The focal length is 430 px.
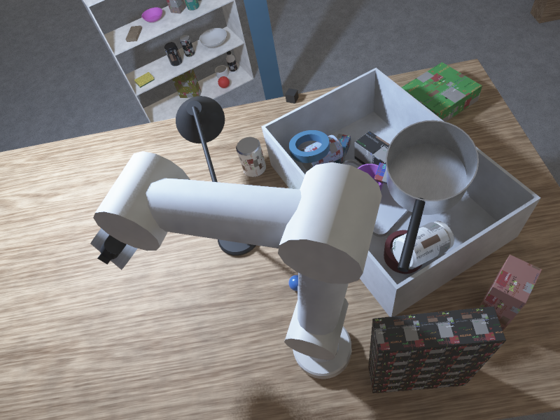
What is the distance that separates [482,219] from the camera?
1132mm

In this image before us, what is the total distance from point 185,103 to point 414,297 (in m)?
0.77

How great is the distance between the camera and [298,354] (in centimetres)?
97.1

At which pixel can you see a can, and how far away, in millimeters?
(250, 157), 1256 millimeters

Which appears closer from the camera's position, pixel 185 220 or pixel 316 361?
pixel 185 220

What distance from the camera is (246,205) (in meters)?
0.53

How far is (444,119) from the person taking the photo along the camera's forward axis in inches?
52.50

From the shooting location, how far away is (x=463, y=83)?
53.08 inches

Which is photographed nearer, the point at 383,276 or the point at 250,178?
the point at 383,276

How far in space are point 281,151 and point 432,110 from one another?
508 mm

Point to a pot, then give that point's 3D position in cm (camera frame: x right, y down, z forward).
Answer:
[428, 173], at (37.4, -9.2, 107.1)

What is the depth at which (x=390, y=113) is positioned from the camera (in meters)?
1.33

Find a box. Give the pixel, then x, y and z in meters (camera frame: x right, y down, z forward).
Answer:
(444, 91), at (0.517, -0.374, 1.341)

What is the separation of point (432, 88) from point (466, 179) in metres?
0.44

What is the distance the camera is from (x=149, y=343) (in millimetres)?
1076

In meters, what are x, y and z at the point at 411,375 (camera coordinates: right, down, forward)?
(0.252, 0.318, 0.818)

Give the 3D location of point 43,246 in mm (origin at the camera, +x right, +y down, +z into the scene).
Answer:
(-725, 112, 1302)

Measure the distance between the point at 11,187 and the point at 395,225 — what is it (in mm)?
1287

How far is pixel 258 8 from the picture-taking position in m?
2.19

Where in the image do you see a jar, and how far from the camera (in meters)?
(426, 243), 0.970 meters
